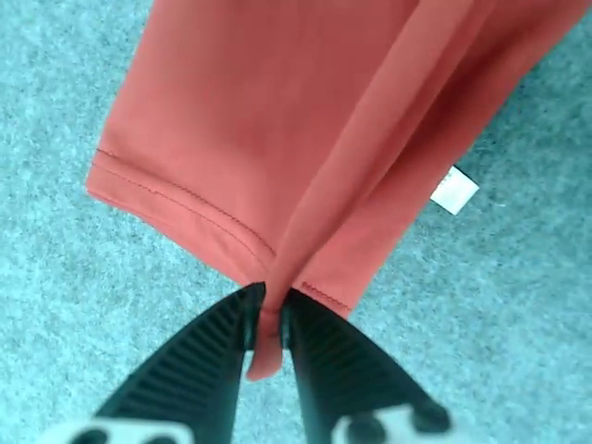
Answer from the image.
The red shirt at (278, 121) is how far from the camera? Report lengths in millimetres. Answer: The depth is 159mm.
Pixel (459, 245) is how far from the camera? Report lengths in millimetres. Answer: The depth is 171mm.
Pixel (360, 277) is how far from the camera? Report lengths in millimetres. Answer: The depth is 172mm.
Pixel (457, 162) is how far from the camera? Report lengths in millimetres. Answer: The depth is 162mm.
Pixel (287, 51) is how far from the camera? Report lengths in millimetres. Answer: The depth is 151mm.
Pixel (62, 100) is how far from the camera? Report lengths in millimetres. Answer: The depth is 191mm.
